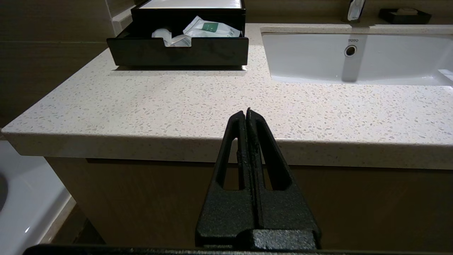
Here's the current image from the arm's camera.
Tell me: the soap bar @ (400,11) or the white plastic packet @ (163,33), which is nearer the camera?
The white plastic packet.
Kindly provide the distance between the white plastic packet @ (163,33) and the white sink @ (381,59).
57.7 cm.
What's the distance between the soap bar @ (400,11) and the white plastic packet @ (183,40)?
61.3 cm.
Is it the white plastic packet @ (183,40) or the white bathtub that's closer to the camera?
The white plastic packet.
